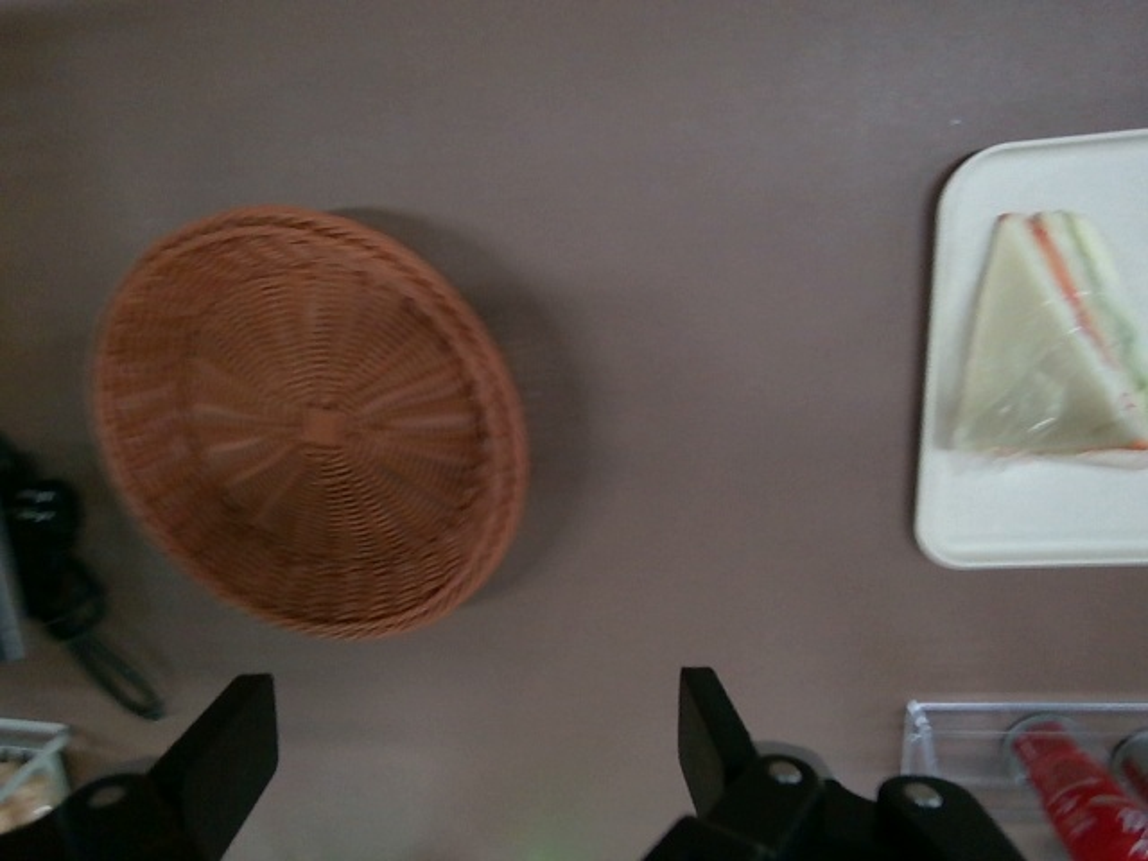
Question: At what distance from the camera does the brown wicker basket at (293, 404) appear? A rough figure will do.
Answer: ~19 inches

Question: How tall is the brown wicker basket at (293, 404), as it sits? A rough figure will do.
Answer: ~2 inches

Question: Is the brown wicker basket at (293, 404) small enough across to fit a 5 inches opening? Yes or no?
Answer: No

